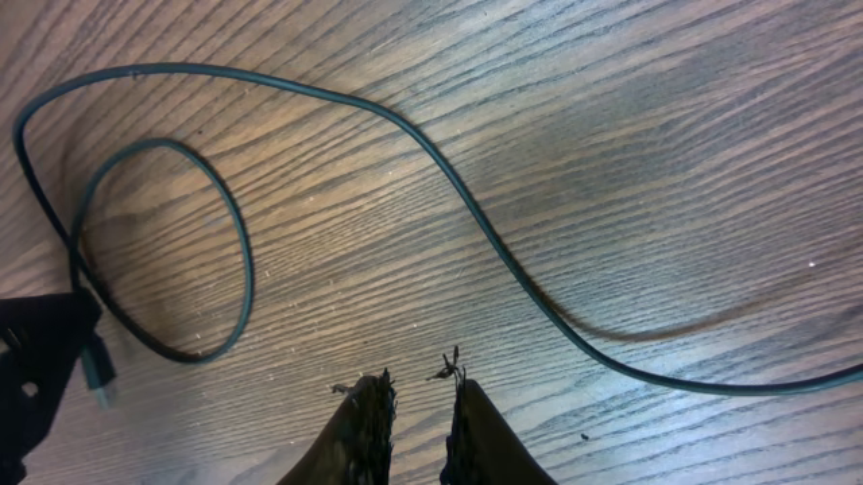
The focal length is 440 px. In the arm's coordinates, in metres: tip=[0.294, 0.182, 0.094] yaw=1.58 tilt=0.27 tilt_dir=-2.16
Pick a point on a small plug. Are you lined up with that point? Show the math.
Small plug: pixel (100, 375)
Going straight down, the gripper lands at: (481, 258)
Error right in the image ≈ -0.224 m
Error up in the image ≈ -0.089 m
Image right, in the arm's axes = (cos(yaw), sin(yaw)) = (cos(1.58), sin(1.58)) = (-0.009, 1.000)
Image up, in the arm's axes = (-sin(yaw), cos(yaw)) = (-1.000, -0.009)
Move = error right × image right + error up × image up = -0.224 × (-0.009, 1.000) + (-0.089) × (-1.000, -0.009) = (0.091, -0.223) m
Target = tip + move = (0.294, 0.182) + (0.091, -0.223) = (0.385, -0.041) m
Length of the move = √(0.091² + (-0.223)²) = 0.241 m
Lined up (within 0.02 m)? 0.241 ≥ 0.02, so no
